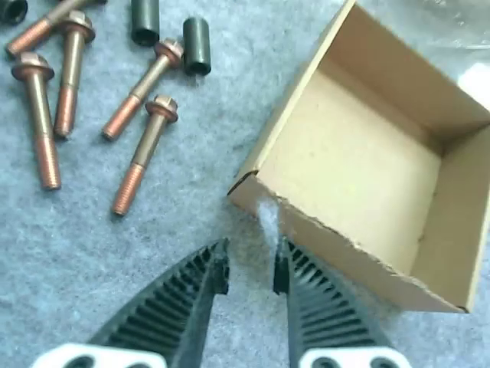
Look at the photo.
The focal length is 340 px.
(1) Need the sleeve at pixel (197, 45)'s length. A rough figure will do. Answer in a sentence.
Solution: I make the sleeve at pixel (197, 45) about 4cm.
